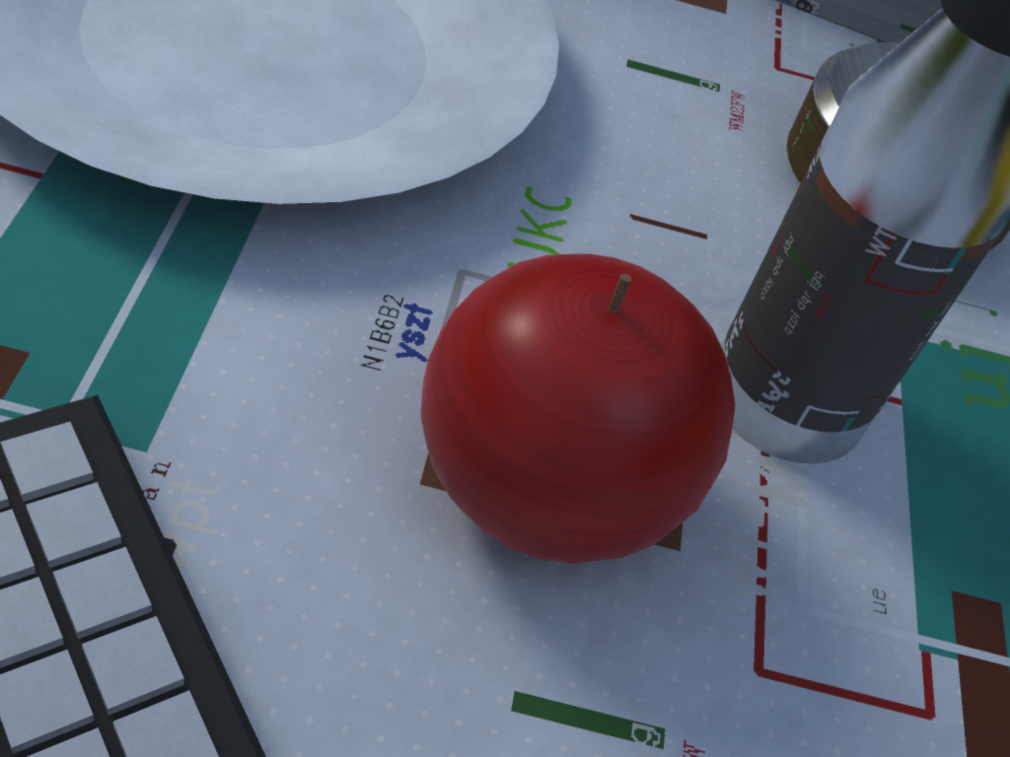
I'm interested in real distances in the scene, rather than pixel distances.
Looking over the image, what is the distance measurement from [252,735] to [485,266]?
0.171m

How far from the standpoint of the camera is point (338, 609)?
0.957 feet

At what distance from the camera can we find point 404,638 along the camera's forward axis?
0.952 ft

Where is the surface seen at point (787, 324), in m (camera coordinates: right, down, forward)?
(0.074, -0.014, 0.321)

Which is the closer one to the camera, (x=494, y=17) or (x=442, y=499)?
(x=442, y=499)

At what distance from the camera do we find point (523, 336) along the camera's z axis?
27.0 cm

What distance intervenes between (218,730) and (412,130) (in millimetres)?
215

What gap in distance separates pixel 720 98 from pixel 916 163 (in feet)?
0.644

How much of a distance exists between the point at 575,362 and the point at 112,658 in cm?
11.6

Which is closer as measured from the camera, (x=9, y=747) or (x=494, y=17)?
(x=9, y=747)

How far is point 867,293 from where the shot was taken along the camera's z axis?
0.985 ft

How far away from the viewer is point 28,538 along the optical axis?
0.893 ft

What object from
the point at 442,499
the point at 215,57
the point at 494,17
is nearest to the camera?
the point at 442,499

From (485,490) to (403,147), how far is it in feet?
0.503

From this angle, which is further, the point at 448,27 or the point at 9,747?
the point at 448,27

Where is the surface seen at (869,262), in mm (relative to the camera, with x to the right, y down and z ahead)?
(88, -28, 294)

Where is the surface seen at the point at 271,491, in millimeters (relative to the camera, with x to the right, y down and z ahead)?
(-59, 29, 309)

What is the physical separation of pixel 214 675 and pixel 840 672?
154 millimetres

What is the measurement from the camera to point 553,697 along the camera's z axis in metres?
0.288

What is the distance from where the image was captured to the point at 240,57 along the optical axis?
0.414 metres

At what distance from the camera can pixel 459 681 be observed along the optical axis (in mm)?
286

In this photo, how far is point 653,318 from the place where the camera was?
0.276 metres

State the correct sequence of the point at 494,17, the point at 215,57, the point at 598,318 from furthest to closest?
1. the point at 494,17
2. the point at 215,57
3. the point at 598,318
